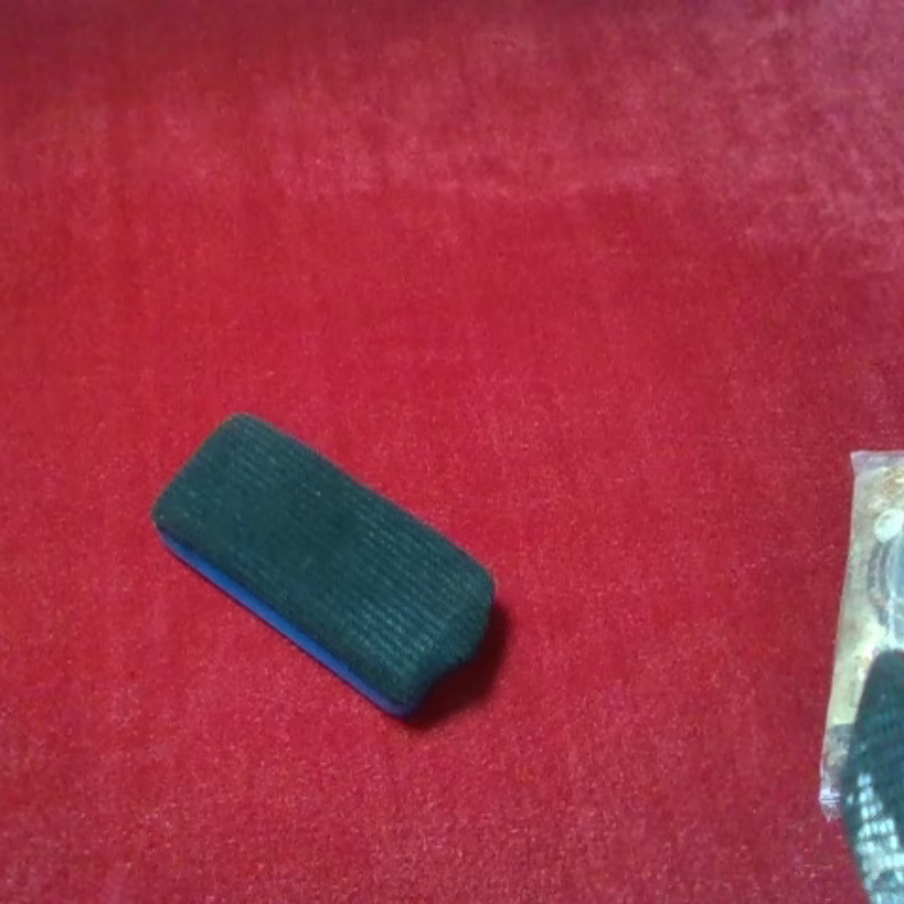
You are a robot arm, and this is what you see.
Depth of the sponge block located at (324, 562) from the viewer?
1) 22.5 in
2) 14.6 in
2) 14.6 in

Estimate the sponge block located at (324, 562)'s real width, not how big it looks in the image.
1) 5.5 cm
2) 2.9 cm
1) 5.5 cm

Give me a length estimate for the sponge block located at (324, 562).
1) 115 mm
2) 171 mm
1) 115 mm

